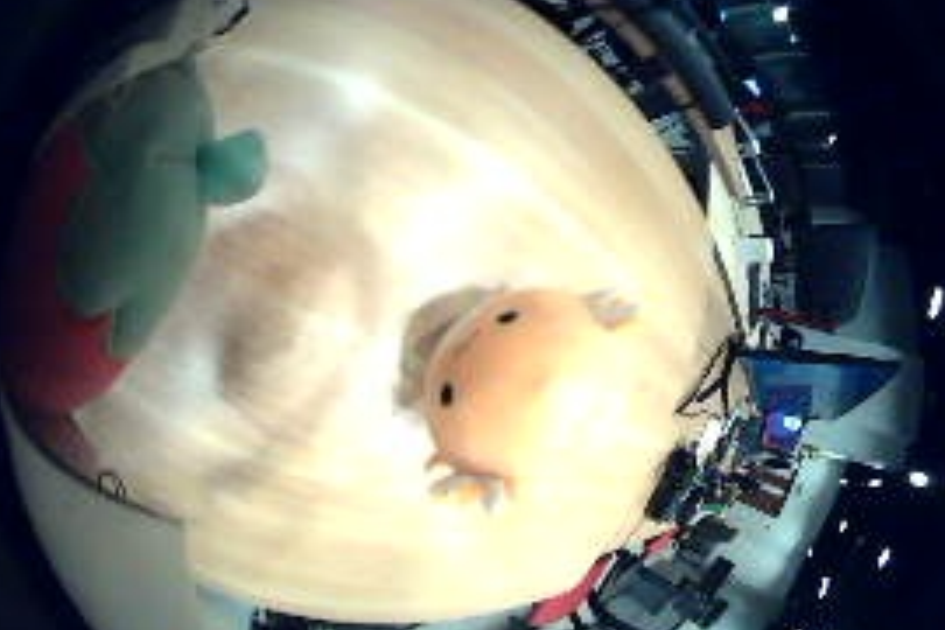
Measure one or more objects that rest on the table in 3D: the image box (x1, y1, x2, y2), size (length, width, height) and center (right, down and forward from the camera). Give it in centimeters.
orange axolotl plush toy: [420, 287, 637, 511], [11.2, 5.8, 11.8], [1.0, 2.3, 13.8] cm

